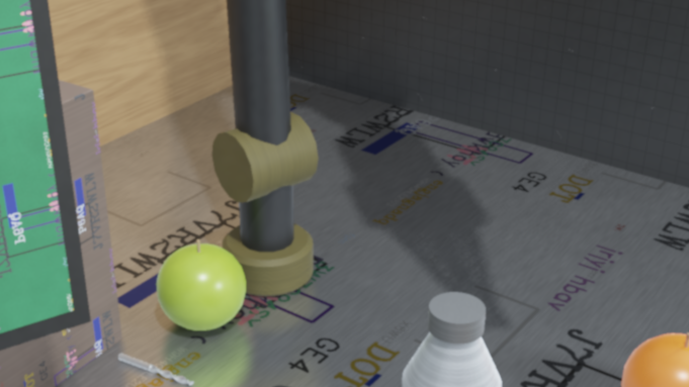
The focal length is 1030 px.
Between the bottle near (x=453, y=385) and the spot at (x=242, y=253), what's closest to the camera?
the bottle near (x=453, y=385)
Compute the depth of the spot at (x=330, y=280) in camera coordinates. Use cm.
86.6 cm
How far do you reckon the bottle near (x=453, y=385) is from the spot at (x=90, y=252), in cm?
30.8 cm
The spot at (x=221, y=211) vs the spot at (x=239, y=165), which is nearer the lens?
the spot at (x=239, y=165)
Can you tell how far the spot at (x=60, y=165) is from the camera, in cm?
52.8 cm
